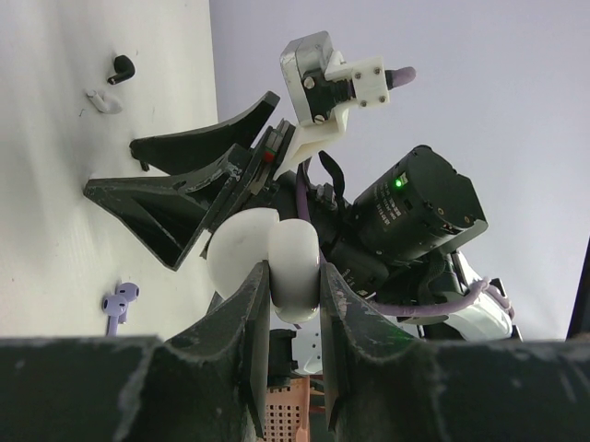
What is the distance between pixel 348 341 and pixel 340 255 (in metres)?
0.17

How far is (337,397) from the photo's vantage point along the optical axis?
0.10 meters

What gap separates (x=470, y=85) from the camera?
0.78m

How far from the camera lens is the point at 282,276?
135 mm

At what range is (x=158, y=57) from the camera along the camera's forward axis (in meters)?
0.39

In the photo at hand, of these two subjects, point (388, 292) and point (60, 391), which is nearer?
point (60, 391)

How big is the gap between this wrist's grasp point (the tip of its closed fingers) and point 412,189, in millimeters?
85

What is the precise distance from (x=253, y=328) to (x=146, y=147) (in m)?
0.23

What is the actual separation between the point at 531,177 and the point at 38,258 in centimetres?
94.9

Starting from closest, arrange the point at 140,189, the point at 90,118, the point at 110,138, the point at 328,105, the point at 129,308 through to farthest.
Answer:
the point at 328,105, the point at 140,189, the point at 90,118, the point at 110,138, the point at 129,308

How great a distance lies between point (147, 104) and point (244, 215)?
0.26 m

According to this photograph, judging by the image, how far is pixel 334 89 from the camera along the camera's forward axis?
17.9 cm

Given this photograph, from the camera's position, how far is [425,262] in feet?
0.83

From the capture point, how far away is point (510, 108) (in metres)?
0.79

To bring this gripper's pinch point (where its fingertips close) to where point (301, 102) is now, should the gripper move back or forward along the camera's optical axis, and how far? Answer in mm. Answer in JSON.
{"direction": "forward", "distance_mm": 37}

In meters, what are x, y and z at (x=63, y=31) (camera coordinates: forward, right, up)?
(0.218, -0.146, 0.116)

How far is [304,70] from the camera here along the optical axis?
17.7 cm

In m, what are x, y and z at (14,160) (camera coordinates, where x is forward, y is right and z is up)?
(0.176, -0.142, 0.030)

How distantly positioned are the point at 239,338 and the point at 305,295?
0.06m

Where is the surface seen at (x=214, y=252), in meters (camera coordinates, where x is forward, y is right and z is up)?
(0.160, -0.038, -0.014)

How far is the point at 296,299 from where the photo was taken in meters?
0.14

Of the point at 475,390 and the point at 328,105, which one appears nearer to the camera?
the point at 475,390

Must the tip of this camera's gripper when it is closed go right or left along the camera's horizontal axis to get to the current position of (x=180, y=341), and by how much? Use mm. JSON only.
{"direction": "left", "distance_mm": 22}

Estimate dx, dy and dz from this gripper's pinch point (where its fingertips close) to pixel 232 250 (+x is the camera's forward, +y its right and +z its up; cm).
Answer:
(0.8, -2.7, 0.6)

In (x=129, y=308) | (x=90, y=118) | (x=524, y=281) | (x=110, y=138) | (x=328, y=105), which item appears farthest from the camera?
(x=524, y=281)

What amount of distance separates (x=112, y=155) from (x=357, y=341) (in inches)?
10.56
